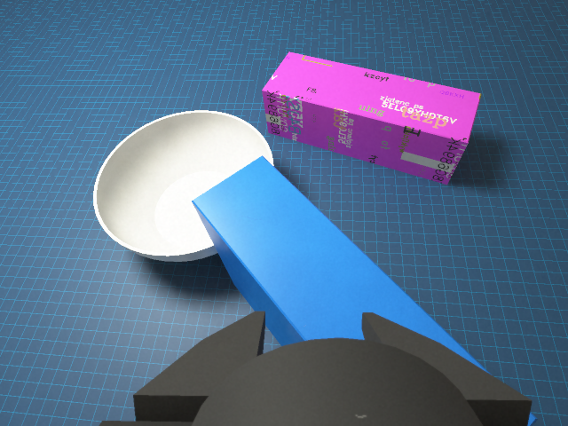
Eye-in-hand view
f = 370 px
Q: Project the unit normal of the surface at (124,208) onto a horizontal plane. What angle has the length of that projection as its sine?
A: ~57°
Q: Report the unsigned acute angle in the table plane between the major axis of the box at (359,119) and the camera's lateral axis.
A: ~25°
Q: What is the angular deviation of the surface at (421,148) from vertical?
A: ~0°
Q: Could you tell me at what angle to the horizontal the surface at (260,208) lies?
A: ~0°
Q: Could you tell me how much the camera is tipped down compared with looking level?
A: ~58°
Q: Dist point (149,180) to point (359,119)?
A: ~8 inches
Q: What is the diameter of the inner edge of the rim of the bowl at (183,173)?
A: ~5 inches
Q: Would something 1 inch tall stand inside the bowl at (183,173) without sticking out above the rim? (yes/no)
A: yes
